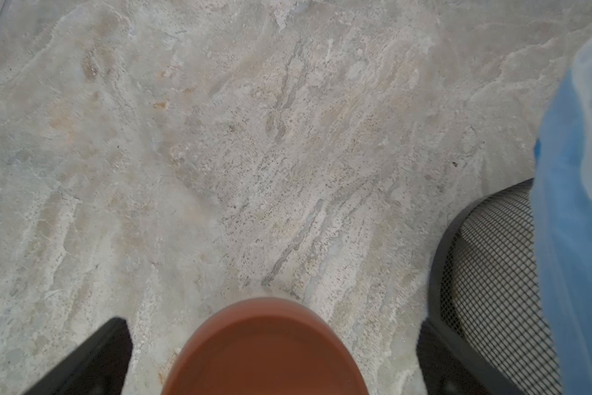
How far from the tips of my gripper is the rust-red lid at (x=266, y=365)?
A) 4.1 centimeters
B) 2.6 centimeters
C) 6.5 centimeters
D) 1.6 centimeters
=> B)
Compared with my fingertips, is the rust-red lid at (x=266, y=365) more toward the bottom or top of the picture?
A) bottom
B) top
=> A)
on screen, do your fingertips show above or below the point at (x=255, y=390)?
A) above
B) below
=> A)
